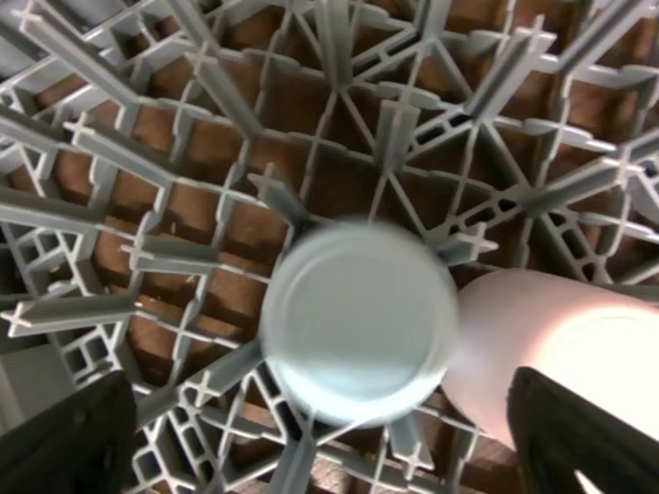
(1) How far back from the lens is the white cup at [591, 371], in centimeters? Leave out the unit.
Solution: 12.5
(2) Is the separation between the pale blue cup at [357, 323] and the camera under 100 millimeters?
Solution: no
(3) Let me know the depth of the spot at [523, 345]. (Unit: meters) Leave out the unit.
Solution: 0.132
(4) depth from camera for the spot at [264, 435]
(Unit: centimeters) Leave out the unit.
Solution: 22.1
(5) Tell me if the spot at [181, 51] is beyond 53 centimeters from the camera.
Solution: no
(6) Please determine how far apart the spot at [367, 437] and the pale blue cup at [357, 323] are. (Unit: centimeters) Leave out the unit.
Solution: 11.8
